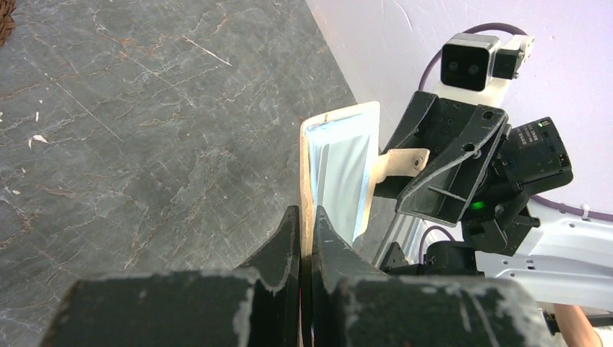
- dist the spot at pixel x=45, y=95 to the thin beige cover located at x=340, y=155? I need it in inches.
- It comes to 9.0 in.
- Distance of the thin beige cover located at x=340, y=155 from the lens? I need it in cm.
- Close to 17.5 cm.
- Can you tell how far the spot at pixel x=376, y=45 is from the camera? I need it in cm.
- Estimated at 68.1 cm.
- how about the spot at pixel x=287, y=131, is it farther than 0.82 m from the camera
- no
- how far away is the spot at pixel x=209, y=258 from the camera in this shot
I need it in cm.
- 29.5 cm.
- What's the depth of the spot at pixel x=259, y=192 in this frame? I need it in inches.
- Somewhere near 14.7 in.
